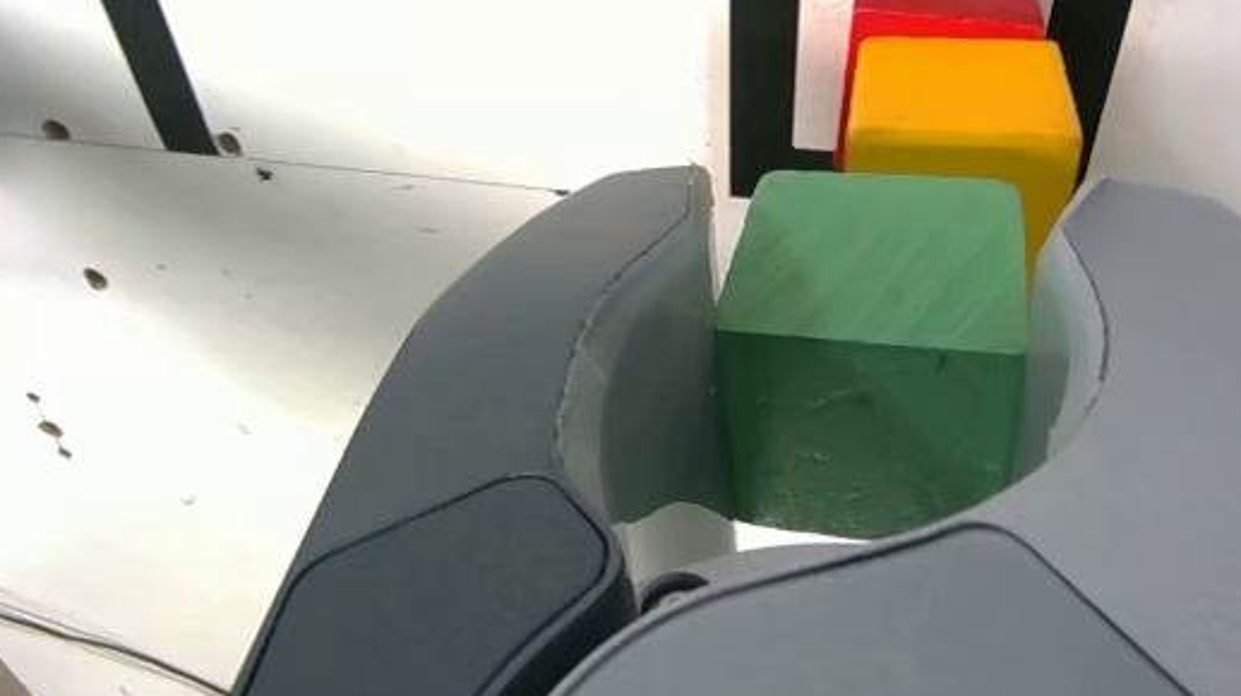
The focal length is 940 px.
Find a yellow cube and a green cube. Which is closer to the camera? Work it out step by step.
Yellow cube: at (944, 106), depth ≈ 17.0 cm
Green cube: at (906, 418), depth ≈ 11.5 cm
Depths: 11.5 < 17.0
Answer: green cube
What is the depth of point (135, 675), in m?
0.570
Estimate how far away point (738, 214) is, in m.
0.282
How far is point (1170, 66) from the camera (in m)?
0.230
